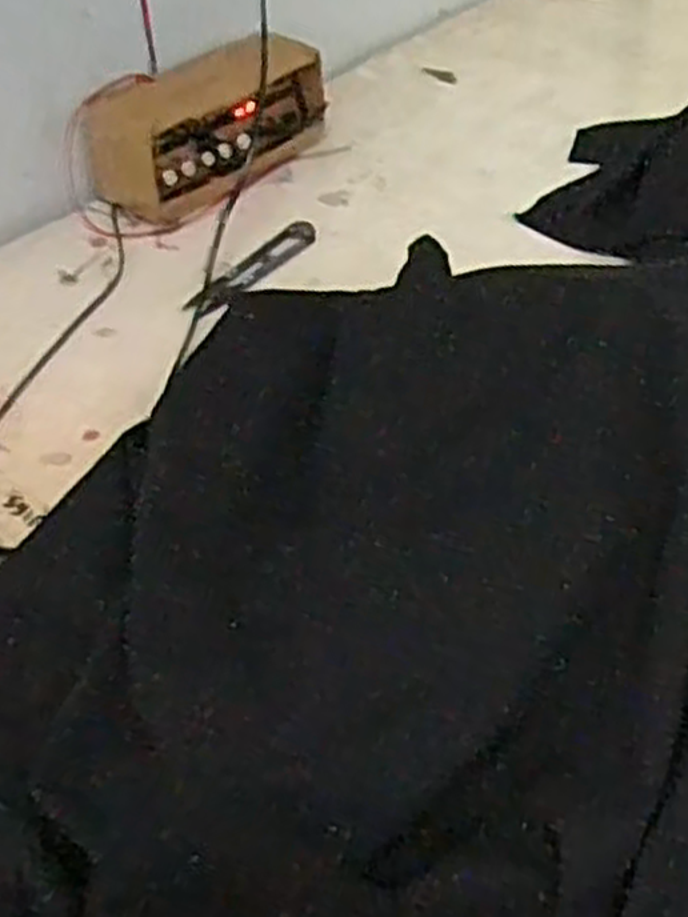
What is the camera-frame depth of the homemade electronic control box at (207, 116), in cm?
78.2
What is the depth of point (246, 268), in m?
0.688
